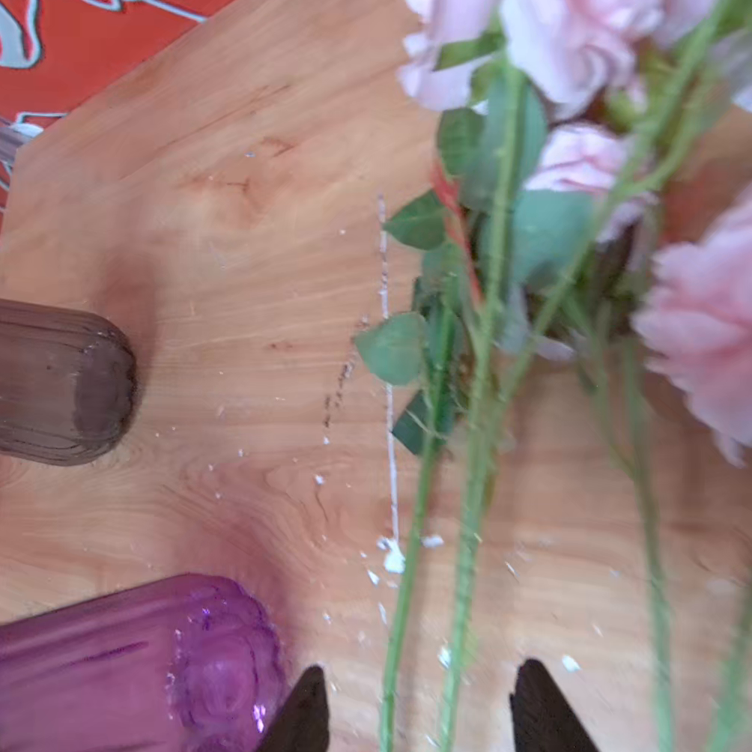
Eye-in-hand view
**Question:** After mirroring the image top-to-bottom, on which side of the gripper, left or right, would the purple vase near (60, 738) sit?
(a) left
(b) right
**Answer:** (a) left

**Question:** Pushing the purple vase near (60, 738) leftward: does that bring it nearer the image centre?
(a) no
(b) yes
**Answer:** (a) no

